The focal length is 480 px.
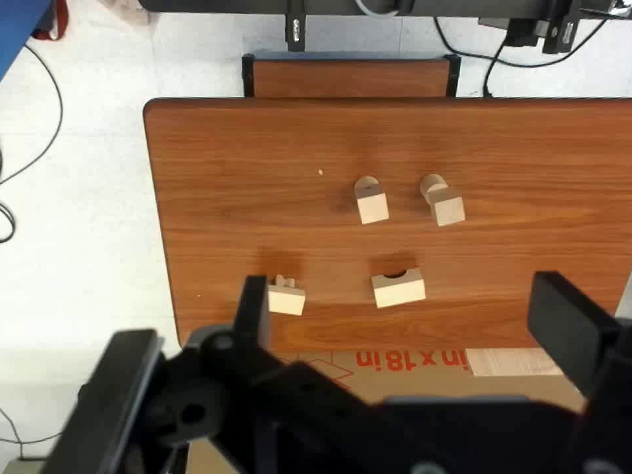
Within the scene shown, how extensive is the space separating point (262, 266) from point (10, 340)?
141.9 centimetres

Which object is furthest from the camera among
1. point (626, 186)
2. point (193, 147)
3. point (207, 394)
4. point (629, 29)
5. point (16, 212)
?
point (16, 212)

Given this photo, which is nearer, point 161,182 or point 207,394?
point 207,394

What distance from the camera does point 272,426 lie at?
0.307 ft

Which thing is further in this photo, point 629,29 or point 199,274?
point 629,29

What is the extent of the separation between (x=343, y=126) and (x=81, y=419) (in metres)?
0.468

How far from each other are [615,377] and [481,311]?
59.3 cm

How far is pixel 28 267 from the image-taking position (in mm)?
1473

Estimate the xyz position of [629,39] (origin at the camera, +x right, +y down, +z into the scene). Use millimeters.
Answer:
(749, -472, 1152)

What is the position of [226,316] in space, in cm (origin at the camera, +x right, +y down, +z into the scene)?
(-12.0, 10.7, 65.1)

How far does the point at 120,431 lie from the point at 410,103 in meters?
0.491

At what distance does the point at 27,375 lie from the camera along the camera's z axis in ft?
5.602

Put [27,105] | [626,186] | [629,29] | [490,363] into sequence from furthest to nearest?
[27,105]
[629,29]
[490,363]
[626,186]

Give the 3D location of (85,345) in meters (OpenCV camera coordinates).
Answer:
(-0.778, 0.369, 1.641)

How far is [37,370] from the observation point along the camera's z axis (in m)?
1.697

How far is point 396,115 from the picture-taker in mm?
519

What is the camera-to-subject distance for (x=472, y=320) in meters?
0.663

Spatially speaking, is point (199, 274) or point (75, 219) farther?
point (75, 219)

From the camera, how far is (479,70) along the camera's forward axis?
1.184 meters

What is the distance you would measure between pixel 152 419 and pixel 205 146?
45.8 centimetres

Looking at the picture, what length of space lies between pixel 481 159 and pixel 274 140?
234mm

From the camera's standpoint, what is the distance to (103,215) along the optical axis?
1390 millimetres

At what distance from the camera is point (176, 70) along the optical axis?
1196mm
